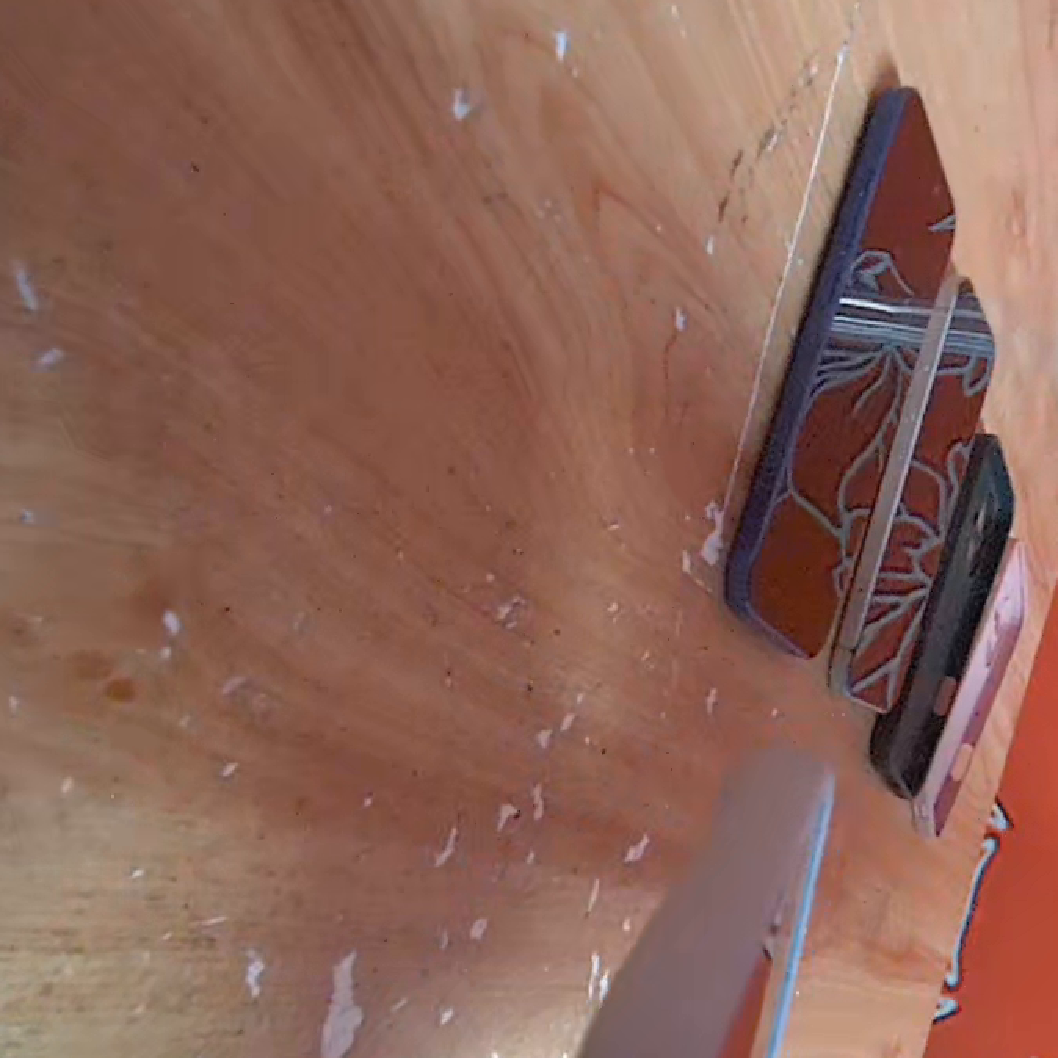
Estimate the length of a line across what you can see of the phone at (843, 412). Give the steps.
Physical span ≈ 14.6 cm
Edges: (773, 637), (931, 133)
Span in pixels = √((931 − 773)² + (637 − 133)²) = 528 px
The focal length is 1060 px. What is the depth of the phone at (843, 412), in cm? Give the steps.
Distance from the camera = focal length × physical span ÷ span in pixels = 1060 × 14.6 ÷ 528 = 29.3 cm
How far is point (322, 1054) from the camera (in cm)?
18.4
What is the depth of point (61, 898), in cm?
13.4
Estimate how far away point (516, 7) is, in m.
0.168
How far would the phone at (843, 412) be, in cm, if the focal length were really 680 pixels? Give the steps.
Distance from the camera = focal length × physical span ÷ span in pixels = 680 × 14.6 ÷ 528 = 18.8 cm
